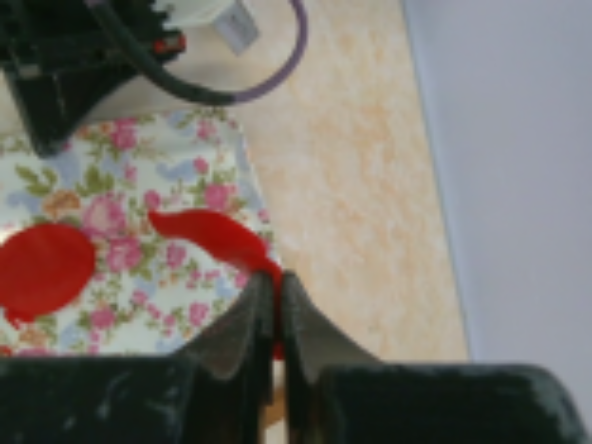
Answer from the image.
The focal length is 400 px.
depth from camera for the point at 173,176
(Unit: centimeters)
Approximately 33.6 centimetres.
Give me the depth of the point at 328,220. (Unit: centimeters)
Approximately 43.3 centimetres.
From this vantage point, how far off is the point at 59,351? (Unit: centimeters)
Approximately 28.1 centimetres.
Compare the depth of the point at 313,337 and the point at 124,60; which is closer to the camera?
The point at 313,337.
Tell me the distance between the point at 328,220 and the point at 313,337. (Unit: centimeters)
Approximately 35.0 centimetres.
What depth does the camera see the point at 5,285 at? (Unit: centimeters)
Approximately 26.2 centimetres.
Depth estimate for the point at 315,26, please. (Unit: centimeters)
Approximately 44.1 centimetres.
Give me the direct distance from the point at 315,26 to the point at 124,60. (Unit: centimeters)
Approximately 27.2 centimetres.
